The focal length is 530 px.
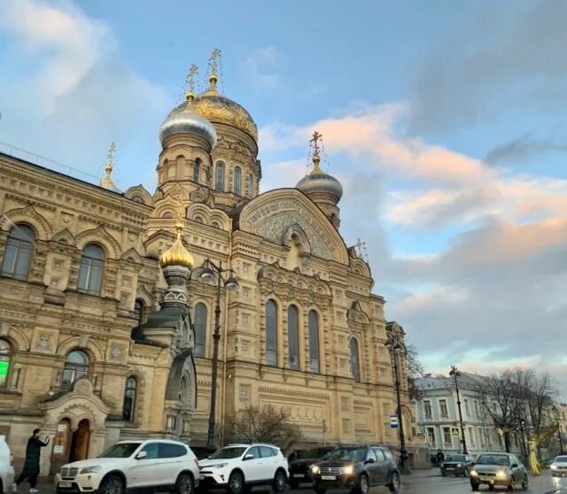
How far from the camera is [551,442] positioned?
6650 cm

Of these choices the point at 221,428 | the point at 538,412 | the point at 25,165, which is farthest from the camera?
the point at 538,412

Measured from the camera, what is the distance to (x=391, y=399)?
32406 millimetres

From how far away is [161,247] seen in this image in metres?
24.7

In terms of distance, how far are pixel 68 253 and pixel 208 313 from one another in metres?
9.38

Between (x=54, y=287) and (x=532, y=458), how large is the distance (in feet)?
75.4

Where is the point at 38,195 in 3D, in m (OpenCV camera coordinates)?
(-7.97, -1.69, 17.27)

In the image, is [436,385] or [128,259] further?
[436,385]

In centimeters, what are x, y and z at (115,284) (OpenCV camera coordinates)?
(-573, 129, 1812)

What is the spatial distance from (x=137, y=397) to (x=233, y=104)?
2555cm

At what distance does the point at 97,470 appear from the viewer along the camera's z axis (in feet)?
32.8

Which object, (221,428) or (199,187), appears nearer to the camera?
(221,428)

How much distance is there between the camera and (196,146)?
105ft

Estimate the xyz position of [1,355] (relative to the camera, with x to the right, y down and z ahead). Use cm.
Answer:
(-809, 311, 1523)

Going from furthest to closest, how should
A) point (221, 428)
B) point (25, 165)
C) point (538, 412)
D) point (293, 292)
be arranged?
point (538, 412) → point (293, 292) → point (221, 428) → point (25, 165)

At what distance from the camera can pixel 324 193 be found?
39406mm

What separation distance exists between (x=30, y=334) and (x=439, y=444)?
48.7 meters

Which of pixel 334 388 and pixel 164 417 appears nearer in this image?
pixel 164 417

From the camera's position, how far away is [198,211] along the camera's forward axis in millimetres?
27141

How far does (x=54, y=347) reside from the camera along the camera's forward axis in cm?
1603

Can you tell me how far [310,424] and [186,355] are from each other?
11.0 meters

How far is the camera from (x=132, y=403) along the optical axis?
17688 millimetres

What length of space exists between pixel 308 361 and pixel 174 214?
34.5ft
